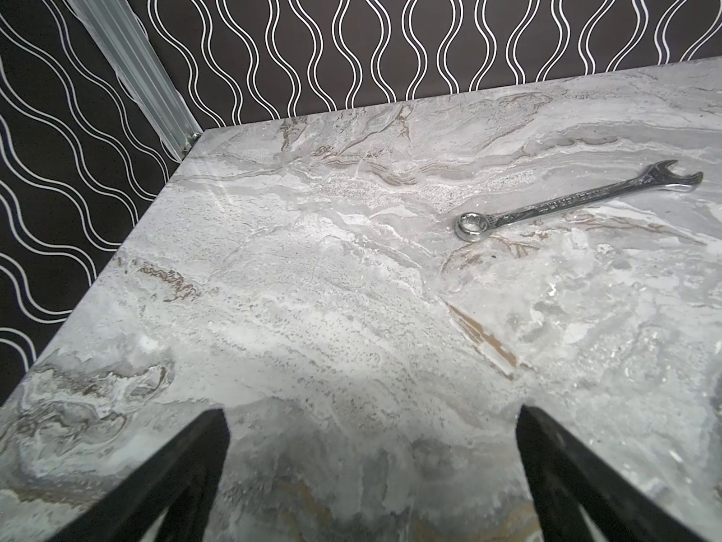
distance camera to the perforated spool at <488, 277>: not in frame
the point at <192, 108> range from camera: 422mm
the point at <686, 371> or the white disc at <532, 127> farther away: not in the image
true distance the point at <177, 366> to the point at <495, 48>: 436mm
